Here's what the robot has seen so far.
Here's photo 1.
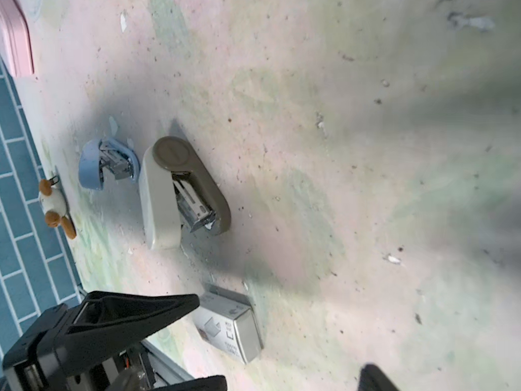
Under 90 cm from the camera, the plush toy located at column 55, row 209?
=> Yes
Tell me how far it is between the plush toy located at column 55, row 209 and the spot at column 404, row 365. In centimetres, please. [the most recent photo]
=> 60.2
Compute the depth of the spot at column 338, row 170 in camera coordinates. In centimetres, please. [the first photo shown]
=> 14.2
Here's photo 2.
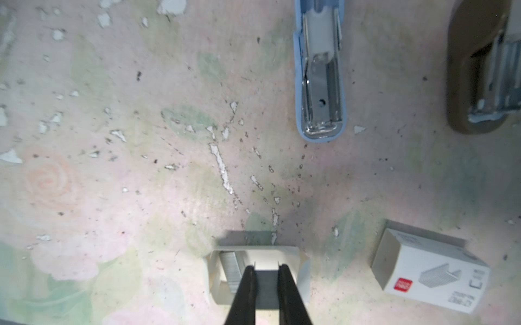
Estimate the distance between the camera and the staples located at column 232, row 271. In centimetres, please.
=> 12.4
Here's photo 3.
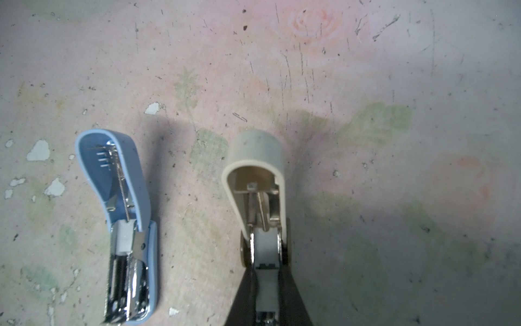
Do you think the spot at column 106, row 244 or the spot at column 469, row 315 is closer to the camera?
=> spot at column 469, row 315
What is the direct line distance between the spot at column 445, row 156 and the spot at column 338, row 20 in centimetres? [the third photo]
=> 12.0
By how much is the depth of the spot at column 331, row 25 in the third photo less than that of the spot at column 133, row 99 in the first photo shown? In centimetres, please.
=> 12.5
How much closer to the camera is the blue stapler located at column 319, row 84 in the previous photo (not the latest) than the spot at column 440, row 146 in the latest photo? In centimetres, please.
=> 2.6
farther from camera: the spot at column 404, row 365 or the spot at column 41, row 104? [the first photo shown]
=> spot at column 41, row 104
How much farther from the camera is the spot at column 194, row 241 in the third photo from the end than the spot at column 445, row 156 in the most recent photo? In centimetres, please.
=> 14.2
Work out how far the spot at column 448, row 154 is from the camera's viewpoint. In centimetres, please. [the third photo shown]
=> 11.9
